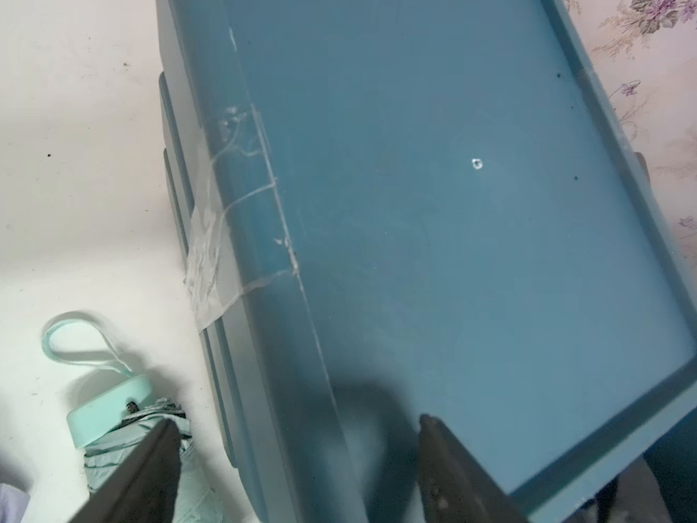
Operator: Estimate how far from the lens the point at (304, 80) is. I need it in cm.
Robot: 11.2 centimeters.
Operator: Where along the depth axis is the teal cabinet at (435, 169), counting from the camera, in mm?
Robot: 130 millimeters.
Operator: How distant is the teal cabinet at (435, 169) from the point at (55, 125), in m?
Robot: 0.317 meters.
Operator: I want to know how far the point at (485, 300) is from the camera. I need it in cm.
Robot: 12.8 centimeters.
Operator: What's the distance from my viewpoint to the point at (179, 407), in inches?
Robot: 9.8 inches.
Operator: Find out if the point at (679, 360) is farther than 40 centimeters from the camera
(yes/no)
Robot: No.
